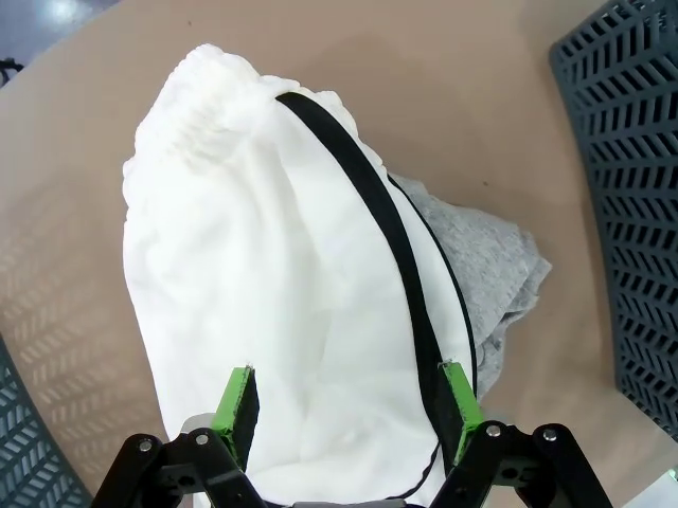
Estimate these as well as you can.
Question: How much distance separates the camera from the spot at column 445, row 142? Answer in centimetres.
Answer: 20.8cm

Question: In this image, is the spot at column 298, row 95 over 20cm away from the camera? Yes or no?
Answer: no

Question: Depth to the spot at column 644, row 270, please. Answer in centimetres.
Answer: 17.9cm

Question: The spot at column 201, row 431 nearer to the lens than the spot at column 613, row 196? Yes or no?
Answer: yes

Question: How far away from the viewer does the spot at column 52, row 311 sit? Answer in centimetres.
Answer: 21.3cm

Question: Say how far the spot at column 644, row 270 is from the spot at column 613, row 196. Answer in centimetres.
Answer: 5.0cm

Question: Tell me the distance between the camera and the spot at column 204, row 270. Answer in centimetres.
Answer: 13.8cm

